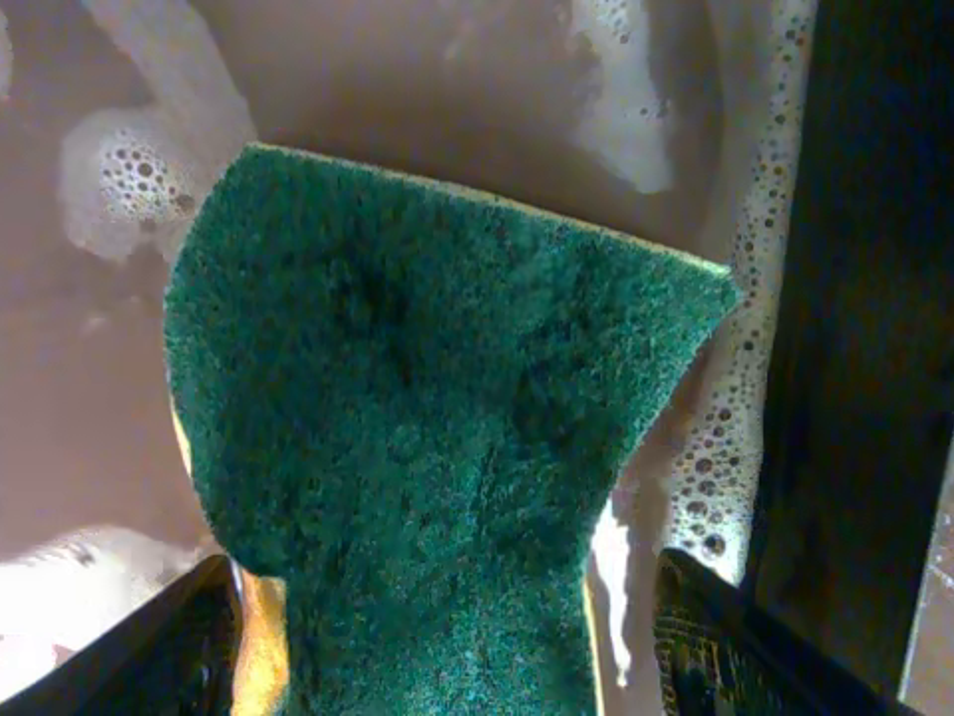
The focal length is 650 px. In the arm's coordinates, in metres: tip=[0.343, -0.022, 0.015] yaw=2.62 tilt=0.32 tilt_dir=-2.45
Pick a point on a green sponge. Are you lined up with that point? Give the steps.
Green sponge: at (402, 436)
Spot straight below the gripper: (445, 588)
Error right in the image ≈ -0.006 m
Error up in the image ≈ 0.024 m
Image right, in the arm's axes = (cos(yaw), sin(yaw)) = (cos(2.62), sin(2.62)) = (-0.867, 0.498)
Image up, in the arm's axes = (-sin(yaw), cos(yaw)) = (-0.498, -0.867)
Move = error right * image right + error up * image up = -0.006 * (-0.867, 0.498) + 0.024 * (-0.498, -0.867) = (-0.007, -0.024) m
Goal = tip + move = (0.343, -0.022) + (-0.007, -0.024) = (0.336, -0.046) m
Distance to move = sqrt((-0.007)^2 + (-0.024)^2) = 0.025 m
Lined up (within 0.02 m)? 0.025 >= 0.02, so no
